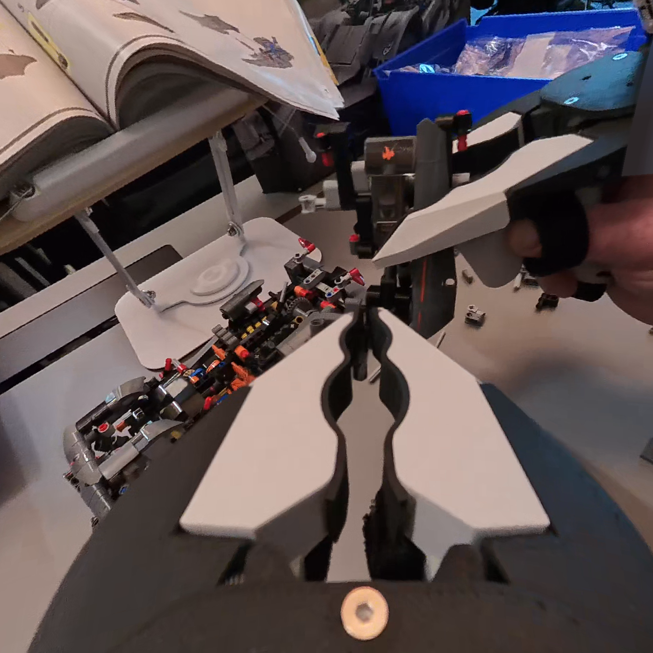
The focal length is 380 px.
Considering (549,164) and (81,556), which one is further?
(549,164)

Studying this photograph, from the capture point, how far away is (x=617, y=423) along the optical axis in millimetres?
228

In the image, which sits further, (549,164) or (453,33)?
(453,33)

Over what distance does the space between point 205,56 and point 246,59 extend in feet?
0.27

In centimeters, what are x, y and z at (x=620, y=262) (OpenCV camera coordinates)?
(14.3, -3.0, 17.0)

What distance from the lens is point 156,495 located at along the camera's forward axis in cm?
7.0

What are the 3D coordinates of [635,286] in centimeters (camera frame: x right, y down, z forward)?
(16.0, -2.0, 17.9)

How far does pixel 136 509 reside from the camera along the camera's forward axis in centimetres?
6.8

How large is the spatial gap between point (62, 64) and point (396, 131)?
409 millimetres

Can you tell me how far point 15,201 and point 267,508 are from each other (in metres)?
0.31

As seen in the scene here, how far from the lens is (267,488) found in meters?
0.07

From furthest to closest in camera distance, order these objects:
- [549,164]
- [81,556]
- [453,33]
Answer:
[453,33] > [549,164] > [81,556]

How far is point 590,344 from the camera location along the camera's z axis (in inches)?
10.75

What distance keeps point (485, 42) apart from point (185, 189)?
0.90 m

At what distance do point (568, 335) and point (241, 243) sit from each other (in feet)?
1.27

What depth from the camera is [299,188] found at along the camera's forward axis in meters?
0.57

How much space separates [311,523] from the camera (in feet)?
0.22

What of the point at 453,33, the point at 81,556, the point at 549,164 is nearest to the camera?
the point at 81,556

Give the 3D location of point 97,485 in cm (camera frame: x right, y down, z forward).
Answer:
(-16.3, 11.7, 28.5)

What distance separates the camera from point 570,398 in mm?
249

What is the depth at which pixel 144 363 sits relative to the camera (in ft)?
1.32

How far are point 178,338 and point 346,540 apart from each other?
10.82 inches
